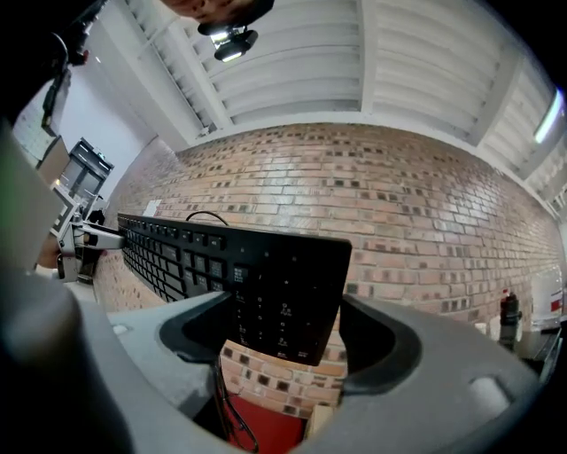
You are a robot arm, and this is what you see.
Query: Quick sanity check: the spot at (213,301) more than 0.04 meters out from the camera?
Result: yes
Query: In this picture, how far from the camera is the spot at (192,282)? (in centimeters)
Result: 10.3 centimeters
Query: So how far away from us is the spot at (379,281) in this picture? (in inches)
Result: 16.1 inches
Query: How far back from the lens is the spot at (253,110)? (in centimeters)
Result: 123.9 centimeters
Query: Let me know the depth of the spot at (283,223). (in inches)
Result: 23.2 inches
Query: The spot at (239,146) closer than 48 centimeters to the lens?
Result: no
